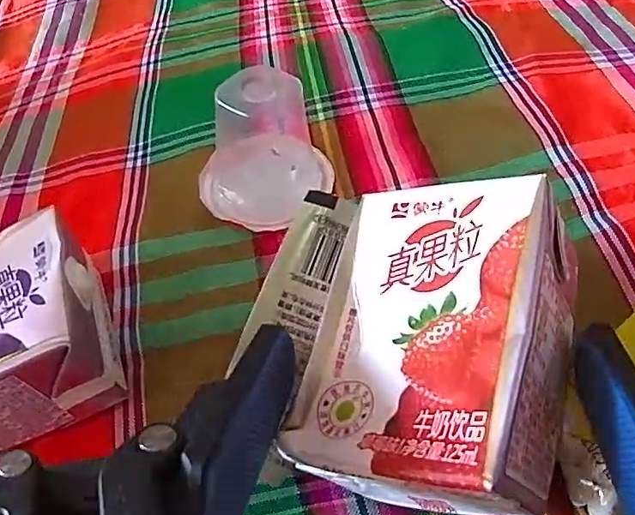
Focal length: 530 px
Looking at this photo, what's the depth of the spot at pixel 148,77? about 23.9 centimetres
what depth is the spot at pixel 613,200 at about 16.1 centimetres
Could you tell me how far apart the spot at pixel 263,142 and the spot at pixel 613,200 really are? about 12.0 centimetres
